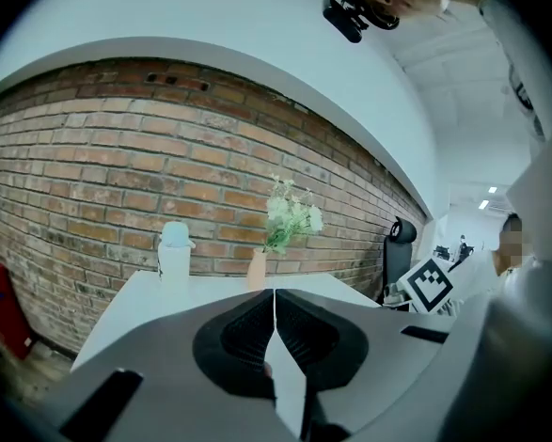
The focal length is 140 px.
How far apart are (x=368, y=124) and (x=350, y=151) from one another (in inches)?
6.79

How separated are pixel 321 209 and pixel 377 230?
57.5cm

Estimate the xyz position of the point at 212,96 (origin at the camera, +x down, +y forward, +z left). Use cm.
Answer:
(-39.9, 34.1, 20.1)

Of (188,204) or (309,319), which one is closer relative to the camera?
(309,319)

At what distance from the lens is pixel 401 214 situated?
1.04 m

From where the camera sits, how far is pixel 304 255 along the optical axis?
0.59 m

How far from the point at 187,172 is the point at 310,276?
0.62m

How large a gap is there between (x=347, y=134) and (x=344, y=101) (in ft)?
0.78

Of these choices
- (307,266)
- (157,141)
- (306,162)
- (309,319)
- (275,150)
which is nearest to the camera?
(309,319)

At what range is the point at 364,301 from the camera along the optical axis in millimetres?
452

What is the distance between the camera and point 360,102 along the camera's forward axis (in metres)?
0.43

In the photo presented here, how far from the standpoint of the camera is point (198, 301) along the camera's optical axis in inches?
11.91

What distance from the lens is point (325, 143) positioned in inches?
21.85

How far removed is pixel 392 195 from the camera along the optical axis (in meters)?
0.91

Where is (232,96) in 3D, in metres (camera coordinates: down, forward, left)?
(-0.414, 0.368, 0.140)

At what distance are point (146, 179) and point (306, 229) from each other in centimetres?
47.3

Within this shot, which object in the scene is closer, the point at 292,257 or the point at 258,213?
the point at 258,213

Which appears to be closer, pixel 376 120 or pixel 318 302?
pixel 318 302

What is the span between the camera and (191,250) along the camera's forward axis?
15.59 inches

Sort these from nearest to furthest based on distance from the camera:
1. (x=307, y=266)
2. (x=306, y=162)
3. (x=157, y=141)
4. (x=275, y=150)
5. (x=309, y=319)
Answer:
(x=309, y=319)
(x=157, y=141)
(x=275, y=150)
(x=306, y=162)
(x=307, y=266)

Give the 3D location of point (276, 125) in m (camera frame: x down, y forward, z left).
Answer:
(-0.341, 0.450, -0.002)

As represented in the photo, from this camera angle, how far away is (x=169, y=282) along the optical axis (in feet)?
0.94

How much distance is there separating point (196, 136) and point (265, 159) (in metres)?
0.23
